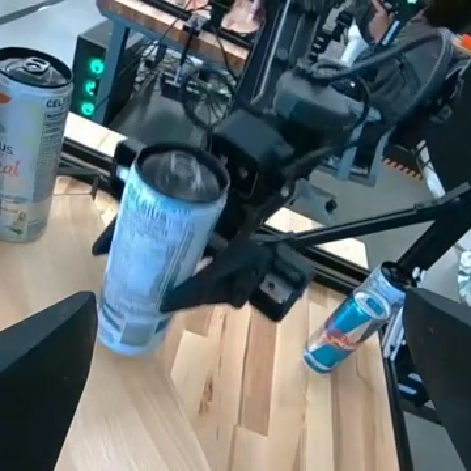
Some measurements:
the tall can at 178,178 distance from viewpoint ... 23.6cm
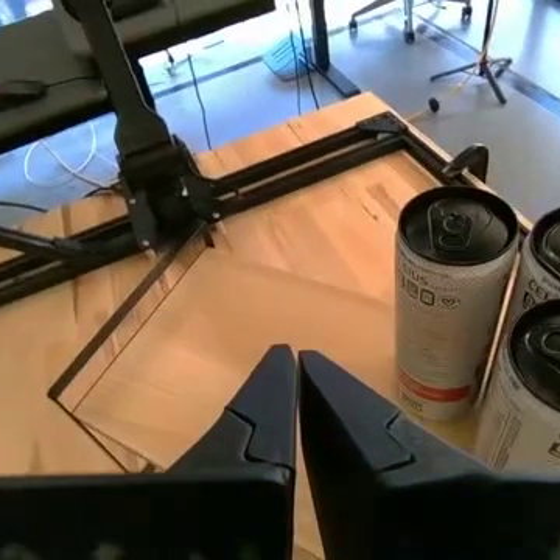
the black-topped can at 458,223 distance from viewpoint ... 24.2cm
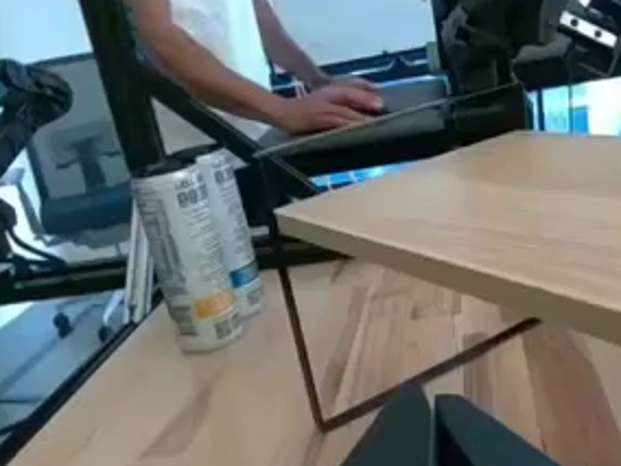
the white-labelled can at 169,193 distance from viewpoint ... 55.8cm
